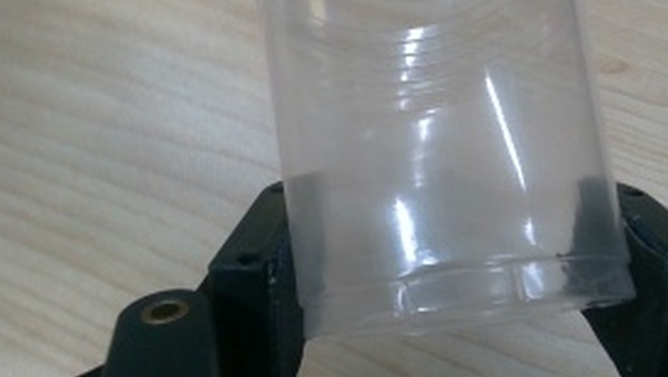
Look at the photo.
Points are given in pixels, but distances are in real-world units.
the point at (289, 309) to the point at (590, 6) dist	197 millimetres
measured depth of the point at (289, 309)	81 millimetres
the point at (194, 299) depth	73 millimetres
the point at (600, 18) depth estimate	209 millimetres
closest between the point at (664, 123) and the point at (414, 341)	the point at (414, 341)
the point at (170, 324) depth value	68 millimetres
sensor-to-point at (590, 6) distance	211 millimetres
